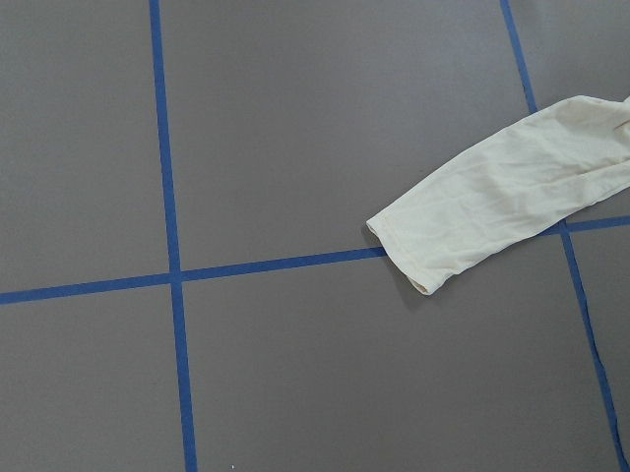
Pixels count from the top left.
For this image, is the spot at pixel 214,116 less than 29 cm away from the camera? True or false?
false
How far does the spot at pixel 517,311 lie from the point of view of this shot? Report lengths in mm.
Looks like 457 mm.
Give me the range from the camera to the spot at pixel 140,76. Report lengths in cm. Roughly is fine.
Close to 46 cm.
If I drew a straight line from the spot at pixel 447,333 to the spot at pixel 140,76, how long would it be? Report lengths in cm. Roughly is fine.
It's about 40 cm.
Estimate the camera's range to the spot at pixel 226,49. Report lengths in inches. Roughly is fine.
It's roughly 19 in from the lens.
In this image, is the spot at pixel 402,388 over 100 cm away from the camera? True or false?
false
